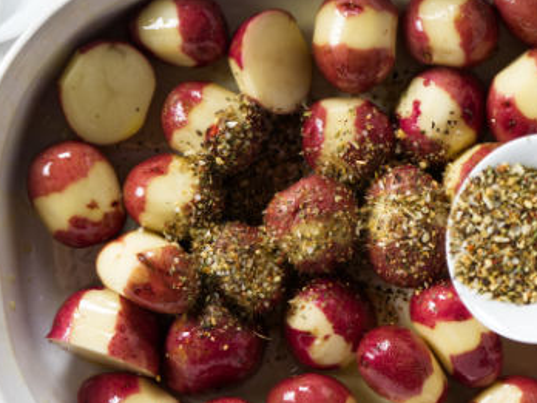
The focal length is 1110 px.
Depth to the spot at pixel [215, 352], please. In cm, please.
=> about 44.5 cm
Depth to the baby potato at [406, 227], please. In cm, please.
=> about 43.1 cm
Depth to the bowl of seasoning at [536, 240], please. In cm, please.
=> about 40.9 cm
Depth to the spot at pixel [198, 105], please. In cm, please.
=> about 44.6 cm
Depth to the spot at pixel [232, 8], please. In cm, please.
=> about 46.8 cm
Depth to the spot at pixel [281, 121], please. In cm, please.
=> about 46.6 cm
